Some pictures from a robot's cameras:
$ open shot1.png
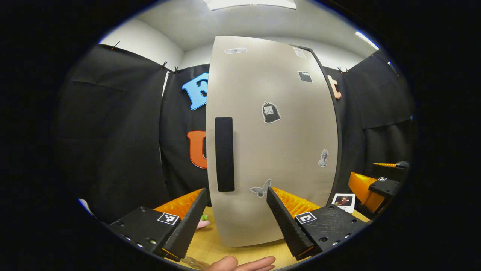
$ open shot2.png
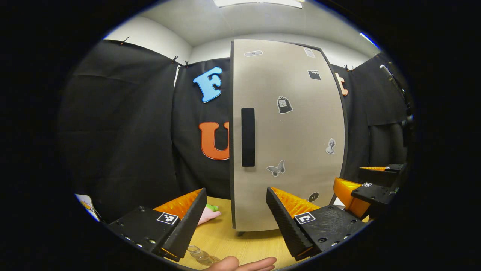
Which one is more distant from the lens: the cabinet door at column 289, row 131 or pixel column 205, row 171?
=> Pixel column 205, row 171.
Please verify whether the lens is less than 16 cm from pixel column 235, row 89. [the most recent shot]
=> No.
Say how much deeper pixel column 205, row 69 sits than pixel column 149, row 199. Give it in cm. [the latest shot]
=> 30.0 cm.
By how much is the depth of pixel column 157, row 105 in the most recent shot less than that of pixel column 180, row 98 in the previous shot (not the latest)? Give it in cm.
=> 12.6 cm.
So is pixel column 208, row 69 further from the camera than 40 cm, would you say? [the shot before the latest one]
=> Yes.
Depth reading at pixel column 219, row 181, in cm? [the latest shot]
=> 78.0 cm.
